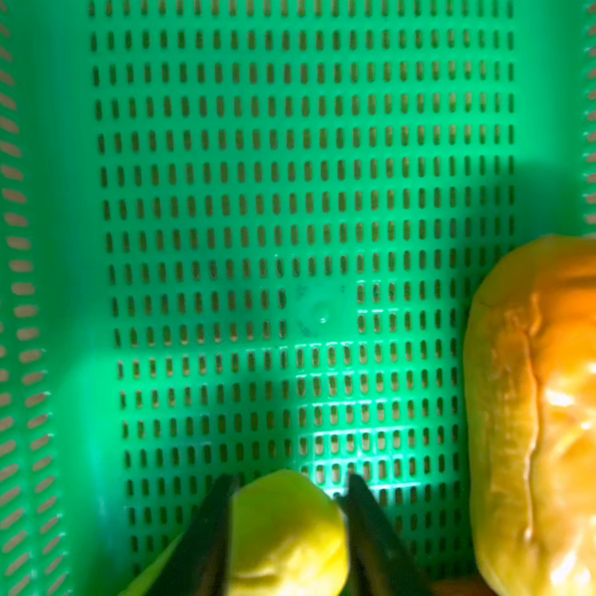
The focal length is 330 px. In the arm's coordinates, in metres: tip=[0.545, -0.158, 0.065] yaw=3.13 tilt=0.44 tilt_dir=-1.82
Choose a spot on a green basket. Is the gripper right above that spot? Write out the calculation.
Green basket: pixel (156, 226)
Where the gripper would land: (270, 425)
Error right in the image: about -0.045 m
Error up in the image: about 0.076 m
Image right, in the arm's axes = (cos(yaw), sin(yaw)) = (cos(3.13), sin(3.13)) = (-1.000, 0.012)
Image up, in the arm's axes = (-sin(yaw), cos(yaw)) = (-0.012, -1.000)
Move = error right * image right + error up * image up = -0.045 * (-1.000, 0.012) + 0.076 * (-0.012, -1.000) = (0.044, -0.077) m
Target = tip + move = (0.545, -0.158) + (0.044, -0.077) = (0.589, -0.235) m
Length of the move = sqrt(0.044^2 + (-0.077)^2) = 0.089 m
Lined up (within 0.02 m)? 0.089 >= 0.02, so no
